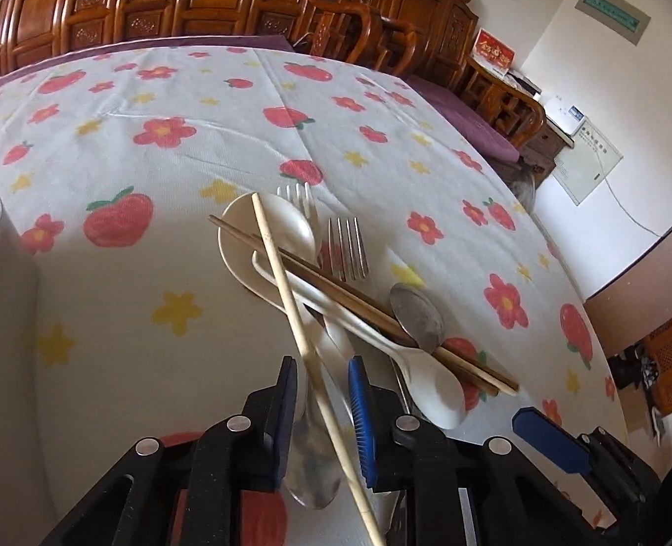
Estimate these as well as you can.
Q: Estimate the distance that separates the surface at <416, 77> and the surface at <491, 54>.
A: 569 millimetres
Q: How far does the camera sit from the surface at <286, 116>?
A: 282 millimetres
Q: Compute the depth of the surface at <221, 402> in camera coordinates.
A: 121 millimetres
Q: need distance the surface at <221, 402> to the surface at <286, 116>
A: 272 millimetres
